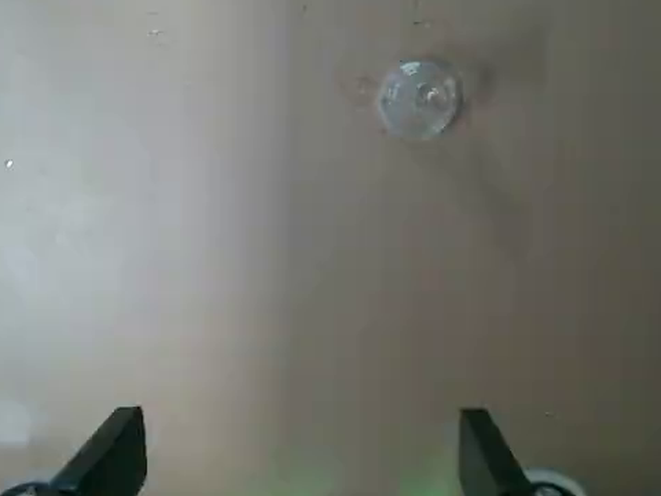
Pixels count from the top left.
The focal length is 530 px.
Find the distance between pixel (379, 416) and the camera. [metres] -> 0.687 m
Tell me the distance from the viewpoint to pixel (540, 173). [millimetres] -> 594 mm
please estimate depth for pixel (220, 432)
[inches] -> 27.8 in
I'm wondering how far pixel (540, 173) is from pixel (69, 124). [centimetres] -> 54.2 cm
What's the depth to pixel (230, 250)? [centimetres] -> 63.9 cm
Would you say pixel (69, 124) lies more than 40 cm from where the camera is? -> Yep
